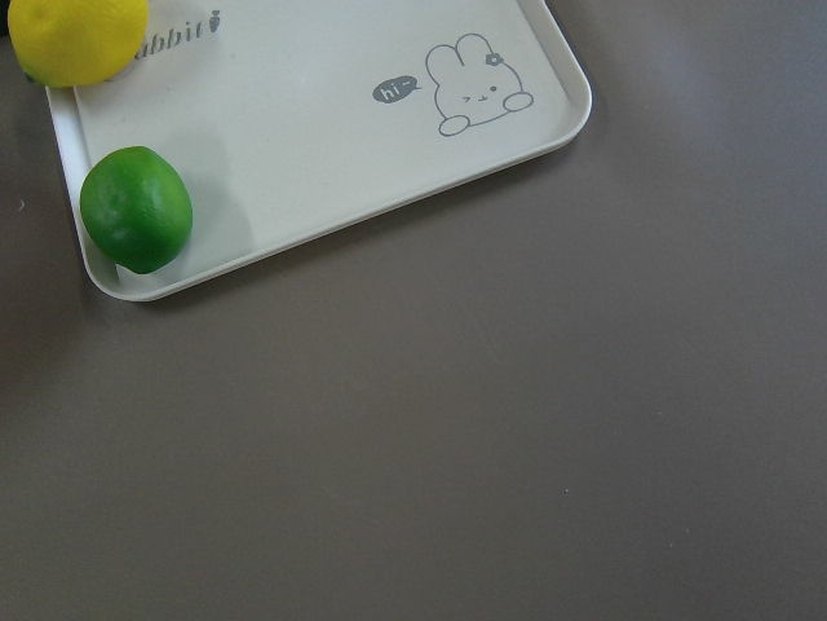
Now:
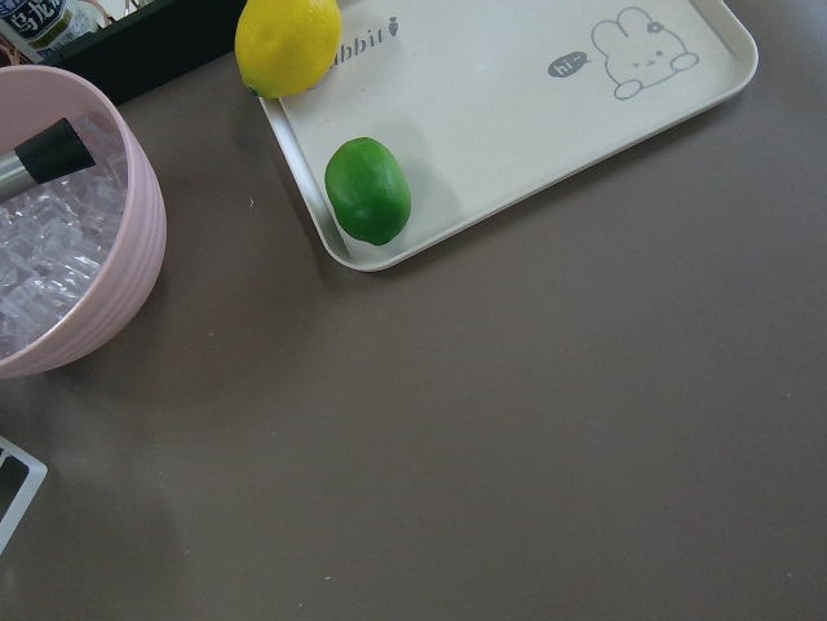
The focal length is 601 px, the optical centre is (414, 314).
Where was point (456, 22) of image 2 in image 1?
[284, 25]
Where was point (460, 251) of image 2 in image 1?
[244, 288]
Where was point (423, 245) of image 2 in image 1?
[198, 277]
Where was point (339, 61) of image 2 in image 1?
[148, 53]
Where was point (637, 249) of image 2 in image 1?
[435, 306]
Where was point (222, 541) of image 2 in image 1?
out of view
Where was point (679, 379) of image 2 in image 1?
[455, 460]
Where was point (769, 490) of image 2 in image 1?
[531, 597]
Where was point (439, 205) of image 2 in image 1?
[229, 232]
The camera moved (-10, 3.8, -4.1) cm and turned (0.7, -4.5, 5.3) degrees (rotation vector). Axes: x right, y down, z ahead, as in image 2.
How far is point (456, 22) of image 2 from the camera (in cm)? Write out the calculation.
In image 1: (284, 25)
Lens distortion: small
Without the rotation = (284, 25) rotated by (-0.7, 4.5, -5.3) degrees = (308, 49)
Shift in x = 308 − 456 = -148 px
Pixels from centre = 308 − 414 = -106 px
Depth = (focal length × move right − pixels from centre × move ahead) / shift = (601 × (-10) − (-106) × (-4.1)) / (-148) = (-6010 − 434.6) / (-148) = -6444.6 / (-148) = 43.5 cm
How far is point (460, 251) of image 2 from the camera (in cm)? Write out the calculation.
In image 1: (244, 288)
Lens distortion: small
Without the rotation = (244, 288) rotated by (-0.7, 4.5, -5.3) degrees = (293, 309)
Shift in x = 293 − 460 = -167 px
Pixels from centre = 293 − 414 = -121 px
Depth = (focal length × move right − pixels from centre × move ahead) / shift = (601 × (-10) − (-121) × (-4.1)) / (-167) = (-6010 − 496.1) / (-167) = -6506.1 / (-167) = 39.0 cm
